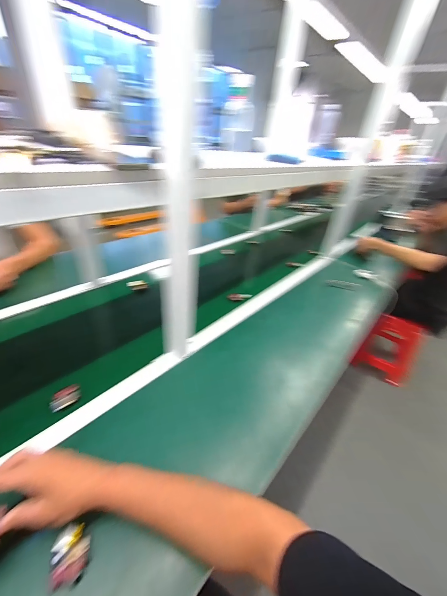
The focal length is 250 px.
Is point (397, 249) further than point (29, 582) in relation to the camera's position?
Yes

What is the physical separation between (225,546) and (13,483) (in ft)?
0.856

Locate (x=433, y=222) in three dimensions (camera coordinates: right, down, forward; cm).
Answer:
(94.6, -33.7, 111.2)

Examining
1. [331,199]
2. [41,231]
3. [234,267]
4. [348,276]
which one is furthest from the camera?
[331,199]

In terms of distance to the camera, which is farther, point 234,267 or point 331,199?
point 331,199

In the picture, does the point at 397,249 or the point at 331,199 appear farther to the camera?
the point at 331,199

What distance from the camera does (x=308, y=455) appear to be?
1.032 m

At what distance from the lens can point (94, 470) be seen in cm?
33.2

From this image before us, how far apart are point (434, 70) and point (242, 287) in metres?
1.990

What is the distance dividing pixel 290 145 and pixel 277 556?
1.452 m

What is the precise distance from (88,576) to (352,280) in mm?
1081

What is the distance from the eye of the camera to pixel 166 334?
579 mm

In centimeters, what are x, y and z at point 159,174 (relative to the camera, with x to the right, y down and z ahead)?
(-10.1, -19.5, 39.1)

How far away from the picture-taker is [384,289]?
0.942 metres

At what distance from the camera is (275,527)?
29.9 cm

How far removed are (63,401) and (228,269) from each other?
940mm

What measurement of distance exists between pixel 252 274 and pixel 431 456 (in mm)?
1000

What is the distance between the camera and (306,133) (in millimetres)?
1217

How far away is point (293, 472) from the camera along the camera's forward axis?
3.445ft

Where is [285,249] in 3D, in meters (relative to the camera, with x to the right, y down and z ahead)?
(0.404, -0.316, 1.610)

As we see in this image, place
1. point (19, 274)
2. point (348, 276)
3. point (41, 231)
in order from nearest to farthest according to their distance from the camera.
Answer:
point (19, 274), point (41, 231), point (348, 276)

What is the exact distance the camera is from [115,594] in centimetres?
29.7

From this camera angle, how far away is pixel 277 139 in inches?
49.61
